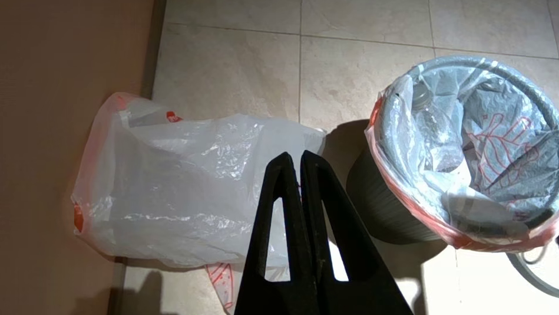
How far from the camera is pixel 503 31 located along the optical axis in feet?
3.337

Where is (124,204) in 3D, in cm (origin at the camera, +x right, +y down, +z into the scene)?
(-17.5, 5.3, 42.2)

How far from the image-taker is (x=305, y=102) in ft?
2.802

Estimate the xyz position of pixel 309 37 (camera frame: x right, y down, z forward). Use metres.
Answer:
(0.067, -0.278, 0.924)

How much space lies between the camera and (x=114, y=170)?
17.94 inches

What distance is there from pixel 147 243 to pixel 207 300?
291 millimetres

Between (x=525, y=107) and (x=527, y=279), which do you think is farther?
(x=527, y=279)

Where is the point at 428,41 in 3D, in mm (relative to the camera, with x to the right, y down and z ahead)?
(358, -278, 970)

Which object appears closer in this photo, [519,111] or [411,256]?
[519,111]

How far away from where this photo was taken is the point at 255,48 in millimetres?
892

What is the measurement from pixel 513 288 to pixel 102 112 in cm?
78.7

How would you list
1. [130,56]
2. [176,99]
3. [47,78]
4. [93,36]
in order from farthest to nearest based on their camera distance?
1. [176,99]
2. [130,56]
3. [93,36]
4. [47,78]

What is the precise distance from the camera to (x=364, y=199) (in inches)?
26.71

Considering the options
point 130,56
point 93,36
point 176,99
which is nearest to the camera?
point 93,36

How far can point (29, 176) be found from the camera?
0.337 m

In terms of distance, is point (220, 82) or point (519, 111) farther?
point (220, 82)

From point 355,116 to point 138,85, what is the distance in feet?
1.480

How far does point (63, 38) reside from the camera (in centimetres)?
39.7

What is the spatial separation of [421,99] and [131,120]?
41.8cm

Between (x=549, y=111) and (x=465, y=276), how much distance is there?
0.351 meters

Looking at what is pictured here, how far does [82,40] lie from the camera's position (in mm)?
444

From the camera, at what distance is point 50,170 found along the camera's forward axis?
0.378 metres

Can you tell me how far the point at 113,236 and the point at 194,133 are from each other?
0.637 ft
